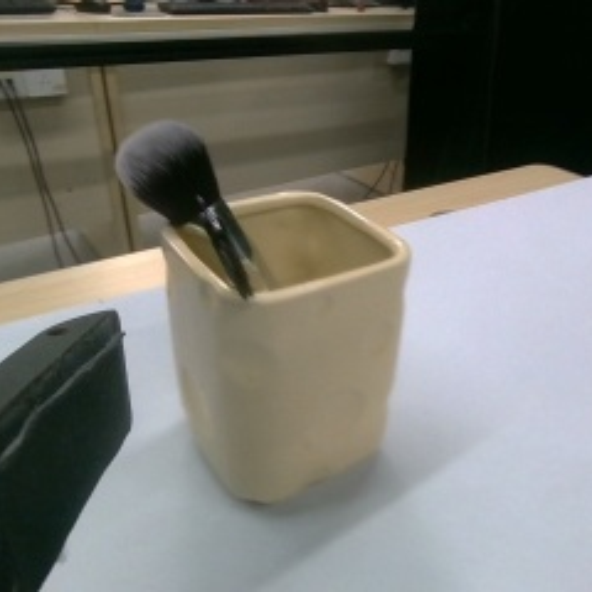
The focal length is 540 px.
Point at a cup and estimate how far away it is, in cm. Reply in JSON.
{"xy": [284, 353], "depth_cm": 18.5}
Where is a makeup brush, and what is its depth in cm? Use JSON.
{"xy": [164, 166], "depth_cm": 19.4}
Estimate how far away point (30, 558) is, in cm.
6.6
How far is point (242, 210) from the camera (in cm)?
23.8
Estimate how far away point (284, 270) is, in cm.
26.5
